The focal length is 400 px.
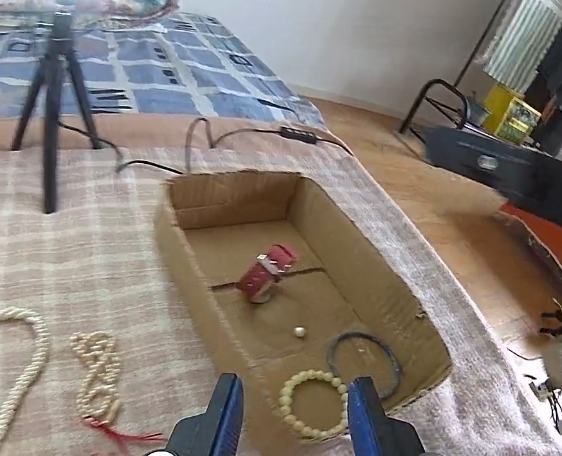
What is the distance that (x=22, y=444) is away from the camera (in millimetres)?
189

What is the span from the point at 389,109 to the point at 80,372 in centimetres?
225.6

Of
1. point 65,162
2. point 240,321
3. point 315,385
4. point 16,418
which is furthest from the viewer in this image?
point 65,162

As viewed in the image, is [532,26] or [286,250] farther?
[532,26]

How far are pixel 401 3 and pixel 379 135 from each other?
0.72 metres

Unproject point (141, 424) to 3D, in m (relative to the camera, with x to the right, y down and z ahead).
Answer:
(-0.097, 0.130, 0.234)

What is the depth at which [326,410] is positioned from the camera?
0.28 metres

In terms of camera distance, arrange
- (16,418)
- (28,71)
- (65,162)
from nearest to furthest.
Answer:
(16,418) → (65,162) → (28,71)

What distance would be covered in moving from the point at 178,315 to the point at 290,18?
1.67 metres

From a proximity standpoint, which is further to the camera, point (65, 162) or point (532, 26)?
point (532, 26)

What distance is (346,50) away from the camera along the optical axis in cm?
183.6

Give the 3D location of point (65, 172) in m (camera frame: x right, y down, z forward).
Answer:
(-0.247, -0.072, 0.409)

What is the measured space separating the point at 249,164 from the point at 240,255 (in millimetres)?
192

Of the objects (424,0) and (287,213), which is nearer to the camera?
(287,213)

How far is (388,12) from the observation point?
1739 mm

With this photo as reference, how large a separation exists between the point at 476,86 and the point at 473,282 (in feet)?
4.51

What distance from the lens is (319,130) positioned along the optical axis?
730mm

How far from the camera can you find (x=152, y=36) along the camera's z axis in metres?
0.98

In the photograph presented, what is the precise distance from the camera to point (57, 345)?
0.834ft

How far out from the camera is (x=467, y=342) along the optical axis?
409mm

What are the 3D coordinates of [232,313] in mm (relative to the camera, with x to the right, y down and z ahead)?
(-42, 72, 331)

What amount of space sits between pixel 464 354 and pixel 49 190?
48.2cm

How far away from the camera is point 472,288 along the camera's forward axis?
1135mm
